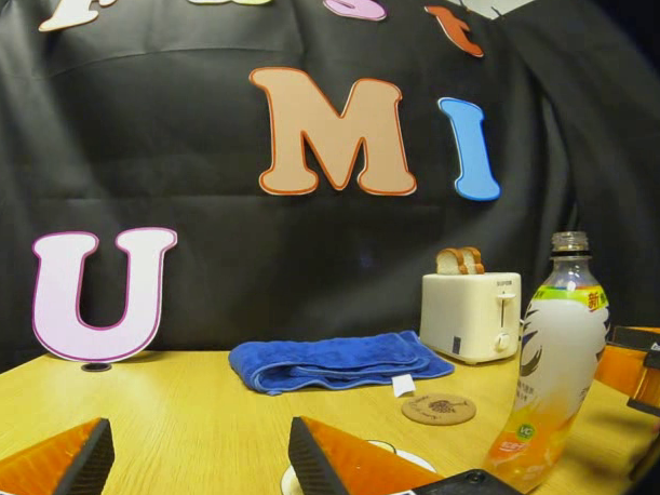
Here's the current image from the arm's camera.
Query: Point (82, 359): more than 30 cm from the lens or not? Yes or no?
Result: yes
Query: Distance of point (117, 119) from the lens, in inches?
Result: 23.7 in
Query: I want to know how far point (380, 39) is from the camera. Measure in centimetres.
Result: 82.8 cm
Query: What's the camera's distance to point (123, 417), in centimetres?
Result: 29.5 cm
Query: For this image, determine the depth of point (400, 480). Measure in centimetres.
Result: 8.7 cm
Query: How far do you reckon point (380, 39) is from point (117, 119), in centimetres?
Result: 75.2 cm
